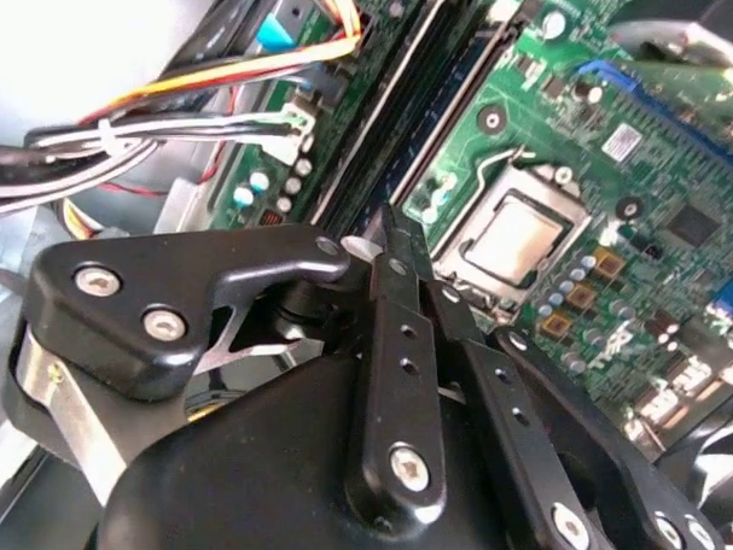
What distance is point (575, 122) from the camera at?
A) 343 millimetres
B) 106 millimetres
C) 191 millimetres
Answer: C
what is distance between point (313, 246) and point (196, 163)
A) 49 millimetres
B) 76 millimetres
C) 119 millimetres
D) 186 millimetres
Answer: C
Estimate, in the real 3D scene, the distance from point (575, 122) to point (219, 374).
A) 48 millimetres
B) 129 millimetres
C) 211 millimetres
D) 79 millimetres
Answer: C
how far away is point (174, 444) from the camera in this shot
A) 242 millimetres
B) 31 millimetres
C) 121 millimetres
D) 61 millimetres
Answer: D
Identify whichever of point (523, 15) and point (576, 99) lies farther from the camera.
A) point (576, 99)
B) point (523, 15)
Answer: A
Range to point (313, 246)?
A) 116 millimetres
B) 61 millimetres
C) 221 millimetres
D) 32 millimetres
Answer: A
